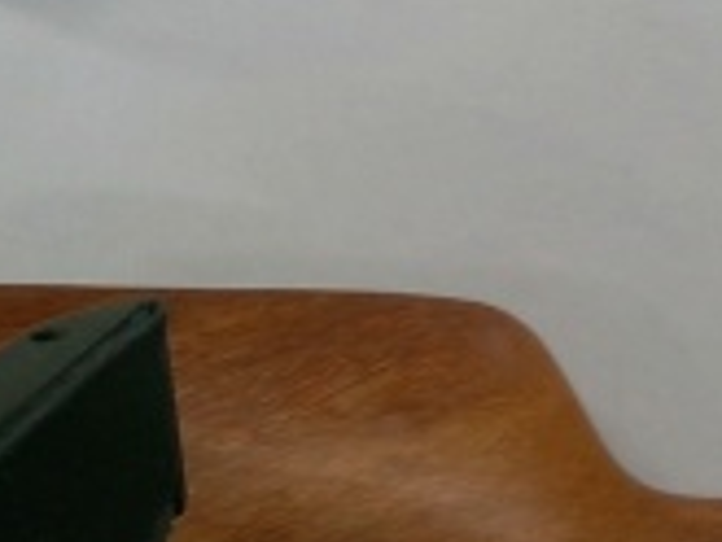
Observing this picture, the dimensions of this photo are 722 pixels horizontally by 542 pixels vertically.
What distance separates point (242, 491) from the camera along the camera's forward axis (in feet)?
0.47

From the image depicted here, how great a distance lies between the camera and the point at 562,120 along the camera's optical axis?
0.636 feet

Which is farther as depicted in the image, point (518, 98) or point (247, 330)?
point (518, 98)

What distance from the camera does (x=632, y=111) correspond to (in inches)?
7.50

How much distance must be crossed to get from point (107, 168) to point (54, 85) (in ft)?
0.08

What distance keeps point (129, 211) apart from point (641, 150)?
0.11 metres

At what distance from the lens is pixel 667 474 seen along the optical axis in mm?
169

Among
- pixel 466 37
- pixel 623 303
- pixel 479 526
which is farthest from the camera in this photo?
pixel 466 37

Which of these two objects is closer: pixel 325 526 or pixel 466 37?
pixel 325 526

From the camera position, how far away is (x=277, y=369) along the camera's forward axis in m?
0.15

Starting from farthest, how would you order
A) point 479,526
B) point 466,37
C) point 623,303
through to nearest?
point 466,37, point 623,303, point 479,526

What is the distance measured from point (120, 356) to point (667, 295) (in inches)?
4.74

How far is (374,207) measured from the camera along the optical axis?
0.20 m

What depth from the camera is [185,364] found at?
0.497 ft

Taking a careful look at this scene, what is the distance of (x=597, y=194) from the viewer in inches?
7.39

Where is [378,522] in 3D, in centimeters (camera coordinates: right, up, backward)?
(0.3, -3.6, -13.9)

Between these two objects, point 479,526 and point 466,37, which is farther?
point 466,37

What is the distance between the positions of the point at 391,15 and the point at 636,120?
0.06 m

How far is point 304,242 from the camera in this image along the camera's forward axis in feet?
0.66

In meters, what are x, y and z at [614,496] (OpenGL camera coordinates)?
(0.039, -0.035, -0.141)

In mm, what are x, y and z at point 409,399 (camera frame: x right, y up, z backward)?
(8, -20, -145)

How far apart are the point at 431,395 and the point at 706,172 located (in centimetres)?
8.0

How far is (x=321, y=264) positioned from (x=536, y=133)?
52 millimetres
